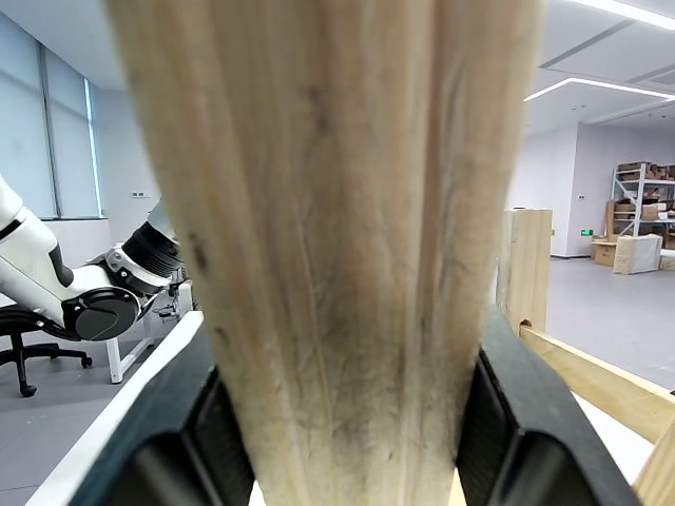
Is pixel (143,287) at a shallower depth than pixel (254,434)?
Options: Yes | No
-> No
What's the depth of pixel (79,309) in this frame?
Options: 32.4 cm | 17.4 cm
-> 32.4 cm
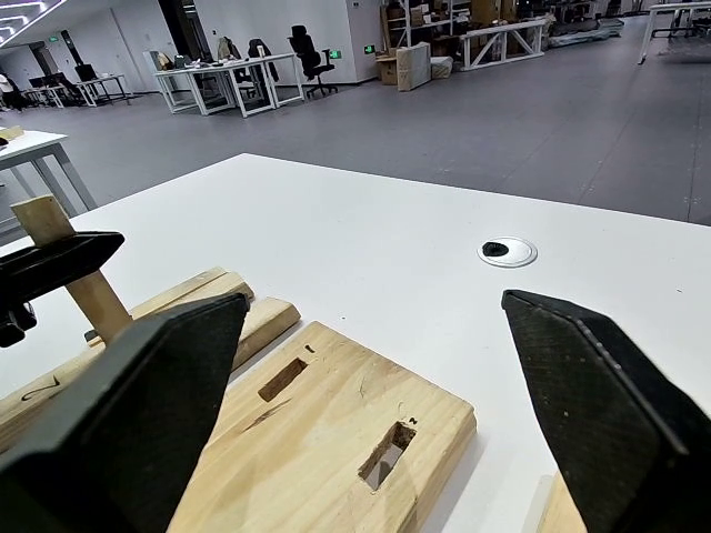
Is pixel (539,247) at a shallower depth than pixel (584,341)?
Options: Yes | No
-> No
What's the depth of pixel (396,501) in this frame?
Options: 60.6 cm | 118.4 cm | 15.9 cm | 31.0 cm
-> 15.9 cm
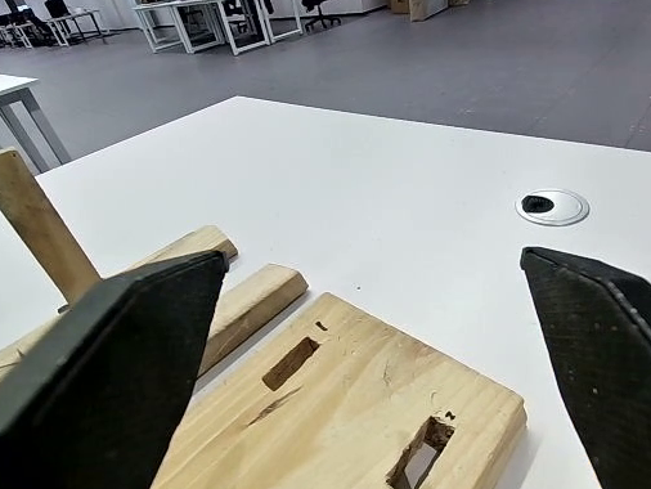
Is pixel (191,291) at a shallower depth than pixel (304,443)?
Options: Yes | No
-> Yes
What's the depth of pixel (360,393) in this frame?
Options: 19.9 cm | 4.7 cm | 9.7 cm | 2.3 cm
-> 19.9 cm
